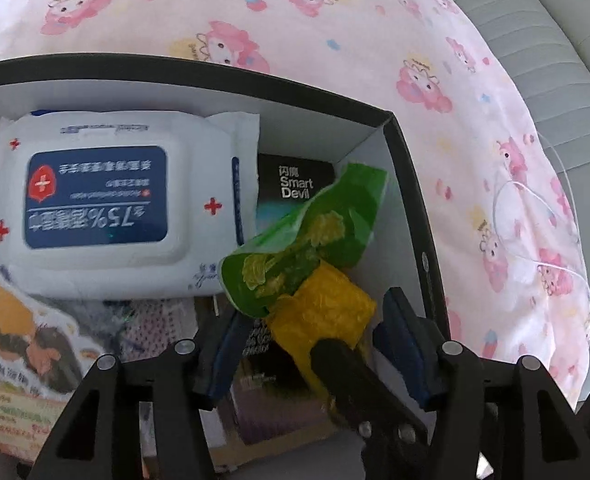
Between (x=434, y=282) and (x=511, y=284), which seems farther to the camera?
(x=511, y=284)

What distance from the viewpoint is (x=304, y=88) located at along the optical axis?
0.138 metres

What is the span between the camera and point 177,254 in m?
0.118

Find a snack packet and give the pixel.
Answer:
[20,335]

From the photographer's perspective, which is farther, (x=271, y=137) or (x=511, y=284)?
(x=511, y=284)

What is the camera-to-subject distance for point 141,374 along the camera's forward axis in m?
0.068

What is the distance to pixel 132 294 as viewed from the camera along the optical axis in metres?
0.111

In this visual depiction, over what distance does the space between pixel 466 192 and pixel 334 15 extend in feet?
0.874

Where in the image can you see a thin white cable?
(522, 185)

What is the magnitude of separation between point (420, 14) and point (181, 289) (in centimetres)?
51.4

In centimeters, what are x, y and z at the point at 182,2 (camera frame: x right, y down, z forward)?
(-12.8, -24.7, 20.2)

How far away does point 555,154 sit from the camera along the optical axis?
32.2 centimetres

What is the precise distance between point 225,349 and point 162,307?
0.074 meters

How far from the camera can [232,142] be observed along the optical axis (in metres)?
0.136

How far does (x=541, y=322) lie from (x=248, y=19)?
0.549 metres

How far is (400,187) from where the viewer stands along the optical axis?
6.48 inches

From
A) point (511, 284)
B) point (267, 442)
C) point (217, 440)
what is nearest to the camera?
point (217, 440)

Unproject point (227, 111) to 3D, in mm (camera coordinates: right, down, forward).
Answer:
(-37, -68, 137)

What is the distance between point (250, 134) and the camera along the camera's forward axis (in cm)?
14.4

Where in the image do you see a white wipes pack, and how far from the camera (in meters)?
[98,197], 0.101 meters
